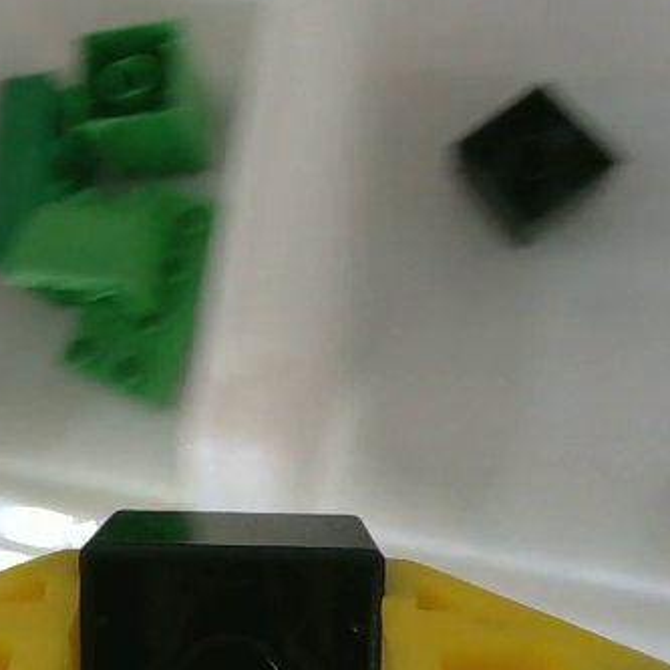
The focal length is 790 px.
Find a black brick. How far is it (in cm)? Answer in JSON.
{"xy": [230, 628], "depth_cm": 7.8}
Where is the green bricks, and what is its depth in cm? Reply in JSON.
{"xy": [105, 220], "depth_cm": 21.4}
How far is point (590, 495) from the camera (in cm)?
20.8
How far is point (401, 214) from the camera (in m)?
0.242
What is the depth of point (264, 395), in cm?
15.8
